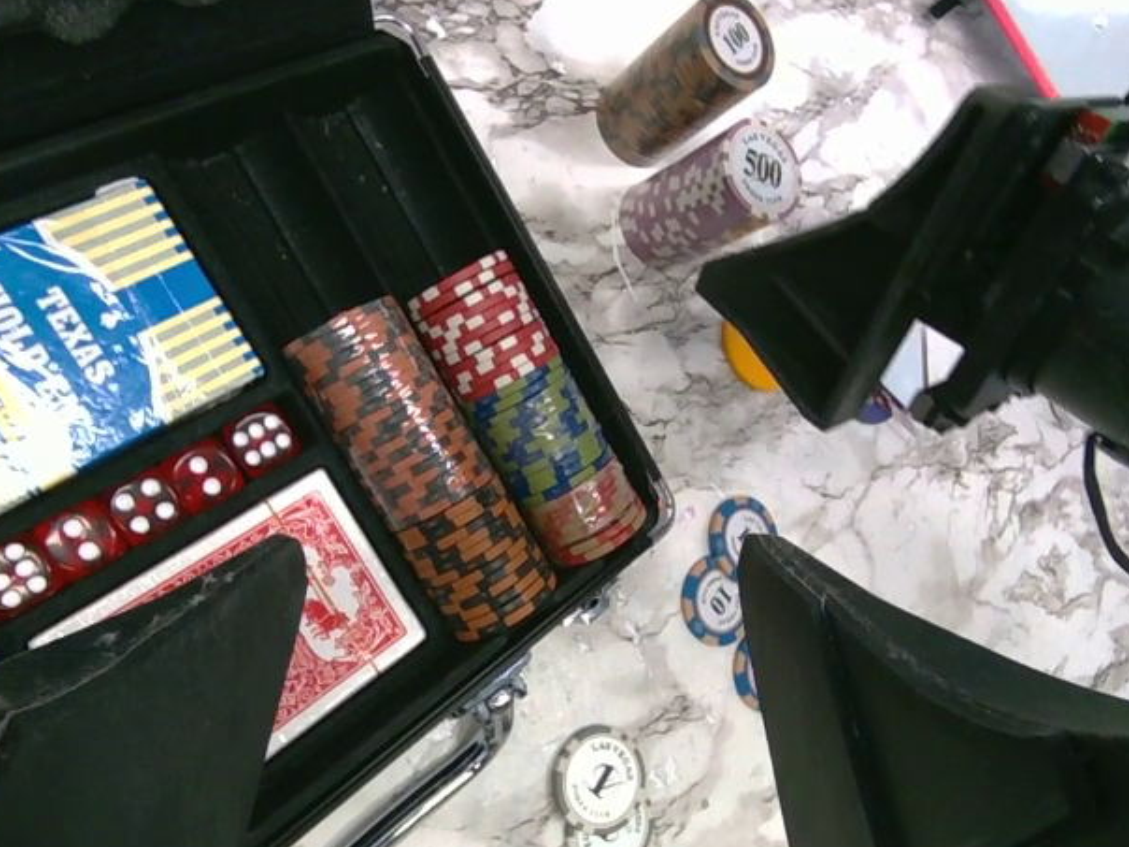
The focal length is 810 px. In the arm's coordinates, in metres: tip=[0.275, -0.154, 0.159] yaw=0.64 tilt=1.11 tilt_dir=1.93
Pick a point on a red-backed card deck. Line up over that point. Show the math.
Red-backed card deck: at (361, 629)
Spot straight below the gripper: (346, 566)
Offset right in the image ≈ 0.006 m
Offset up in the image ≈ -0.019 m
Image right, in the arm's axes = (cos(yaw), sin(yaw)) = (cos(0.64), sin(0.64)) = (0.802, 0.597)
Image up, in the arm's axes = (-sin(yaw), cos(yaw)) = (-0.597, 0.802)
Move = offset right × image right + offset up × image up = 0.006 × (0.802, 0.597) + (-0.019) × (-0.597, 0.802) = (0.016, -0.012) m
New position = tip + move = (0.275, -0.154) + (0.016, -0.012) = (0.291, -0.166) m
Distance to move = √(0.016² + (-0.012)²) = 0.02000 m
Lined up before moving (within 0.02 m)? 0.02000 ≥ 0.02, so no
